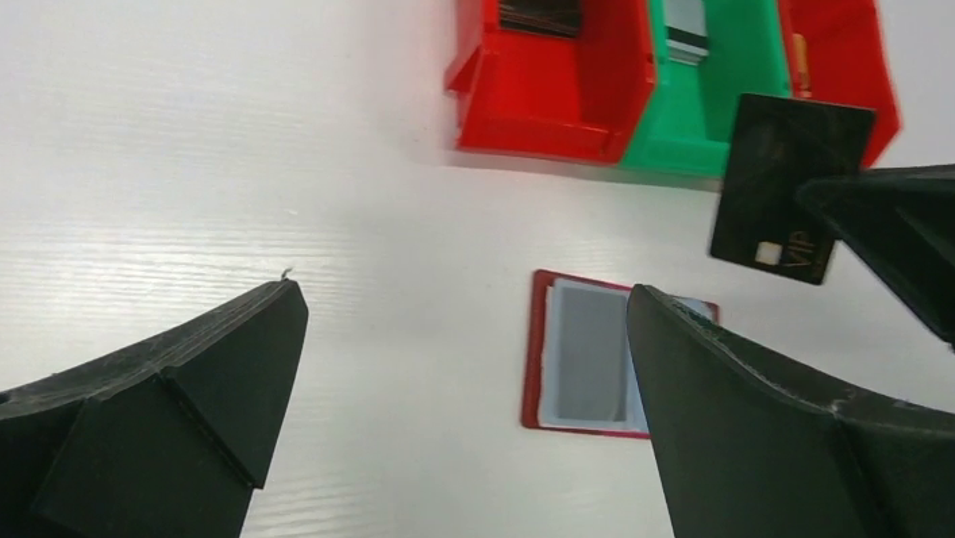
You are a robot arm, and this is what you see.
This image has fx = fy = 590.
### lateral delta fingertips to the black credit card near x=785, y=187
5.5 in right.

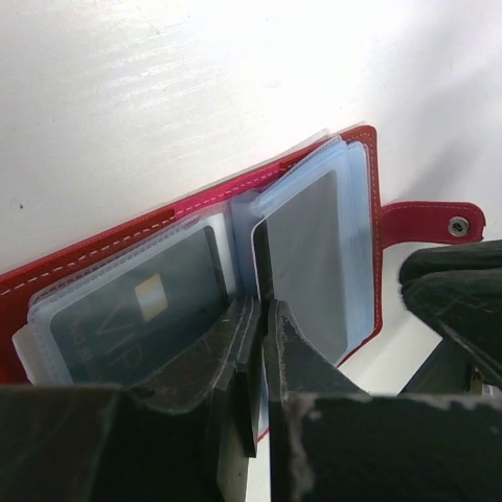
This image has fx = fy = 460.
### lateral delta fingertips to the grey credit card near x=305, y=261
0.6 in right.

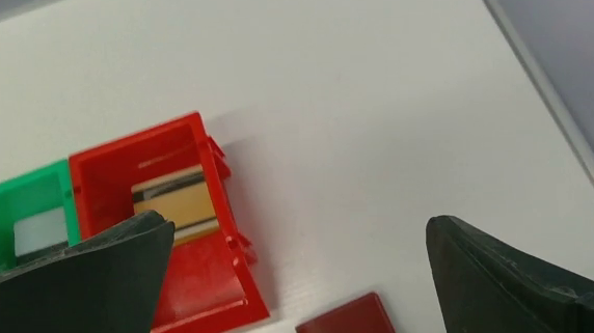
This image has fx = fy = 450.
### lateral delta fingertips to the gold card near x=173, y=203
4.7 in left.

